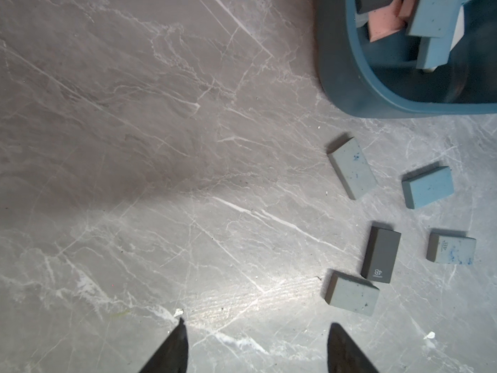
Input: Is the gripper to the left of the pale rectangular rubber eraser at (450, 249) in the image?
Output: Yes
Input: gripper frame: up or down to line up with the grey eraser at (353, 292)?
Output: down
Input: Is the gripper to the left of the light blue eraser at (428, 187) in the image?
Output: Yes
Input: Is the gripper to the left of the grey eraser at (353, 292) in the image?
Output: Yes
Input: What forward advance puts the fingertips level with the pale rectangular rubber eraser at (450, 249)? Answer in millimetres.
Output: 120
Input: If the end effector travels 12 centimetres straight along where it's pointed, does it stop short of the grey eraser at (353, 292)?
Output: No
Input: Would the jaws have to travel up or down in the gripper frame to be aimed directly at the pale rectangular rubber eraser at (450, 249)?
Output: down
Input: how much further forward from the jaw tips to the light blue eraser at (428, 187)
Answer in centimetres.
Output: 13.5
